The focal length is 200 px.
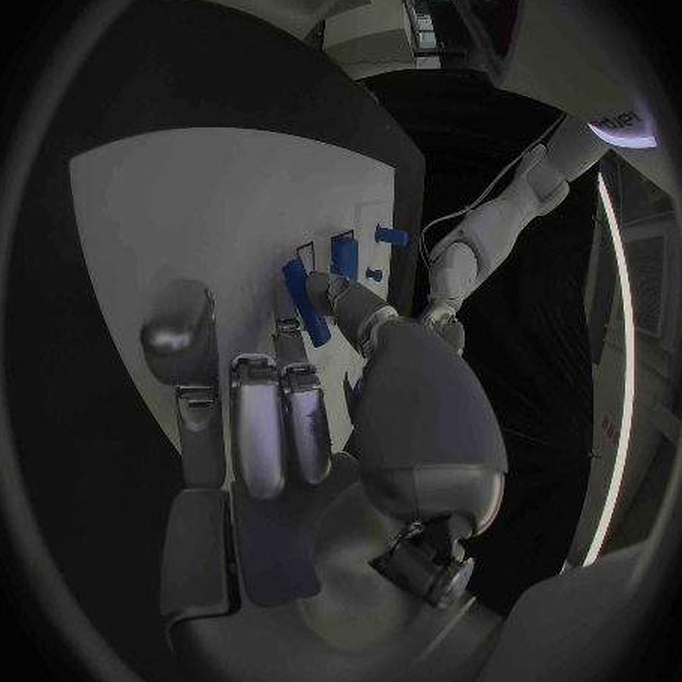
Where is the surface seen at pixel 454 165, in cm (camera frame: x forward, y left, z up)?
(95.9, -71.5, 86.5)

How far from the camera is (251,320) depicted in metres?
0.127

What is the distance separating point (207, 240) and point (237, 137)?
0.053 m

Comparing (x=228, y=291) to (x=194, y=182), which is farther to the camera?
(x=228, y=291)

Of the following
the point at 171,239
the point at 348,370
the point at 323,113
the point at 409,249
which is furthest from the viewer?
the point at 409,249

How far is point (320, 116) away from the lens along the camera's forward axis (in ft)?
0.434

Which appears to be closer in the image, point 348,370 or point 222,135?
point 222,135

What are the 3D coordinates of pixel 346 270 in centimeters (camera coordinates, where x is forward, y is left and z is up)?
(16.8, -0.5, 4.8)

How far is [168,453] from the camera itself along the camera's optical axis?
0.087 m

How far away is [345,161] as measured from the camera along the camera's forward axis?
0.577ft

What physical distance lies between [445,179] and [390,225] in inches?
43.64

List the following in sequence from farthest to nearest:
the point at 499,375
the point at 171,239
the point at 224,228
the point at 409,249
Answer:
the point at 499,375 > the point at 409,249 > the point at 224,228 > the point at 171,239

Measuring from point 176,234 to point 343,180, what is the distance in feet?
0.540

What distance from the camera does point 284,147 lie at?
0.371ft

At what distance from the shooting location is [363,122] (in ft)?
0.623

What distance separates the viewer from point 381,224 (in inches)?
10.95

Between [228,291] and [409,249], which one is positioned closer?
[228,291]

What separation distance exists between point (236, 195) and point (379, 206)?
228 mm

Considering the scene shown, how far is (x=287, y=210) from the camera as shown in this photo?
0.131 m

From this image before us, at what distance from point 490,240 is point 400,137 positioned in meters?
0.237

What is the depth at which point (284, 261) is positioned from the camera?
0.141 meters

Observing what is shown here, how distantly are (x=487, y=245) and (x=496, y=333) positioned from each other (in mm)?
685

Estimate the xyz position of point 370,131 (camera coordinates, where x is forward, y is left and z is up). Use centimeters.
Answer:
(20.9, -4.2, 22.0)
